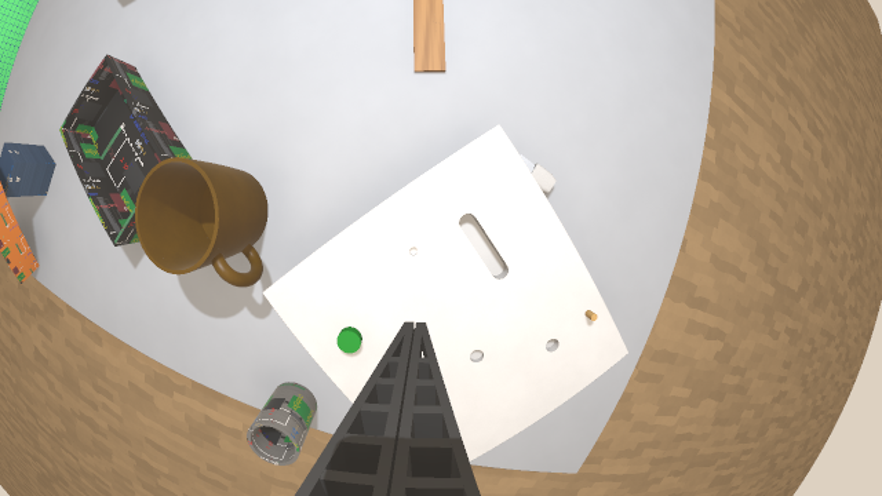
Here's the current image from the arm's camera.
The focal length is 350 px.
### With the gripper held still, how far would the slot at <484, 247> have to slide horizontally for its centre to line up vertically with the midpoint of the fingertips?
51 millimetres

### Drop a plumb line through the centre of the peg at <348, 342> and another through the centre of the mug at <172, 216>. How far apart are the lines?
143 millimetres

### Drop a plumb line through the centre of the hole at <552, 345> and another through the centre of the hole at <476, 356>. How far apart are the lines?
58 millimetres

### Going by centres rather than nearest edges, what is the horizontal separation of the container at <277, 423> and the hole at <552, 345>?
230 millimetres

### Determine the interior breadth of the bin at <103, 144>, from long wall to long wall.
88 millimetres

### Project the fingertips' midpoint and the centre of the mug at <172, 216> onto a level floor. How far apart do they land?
163 millimetres

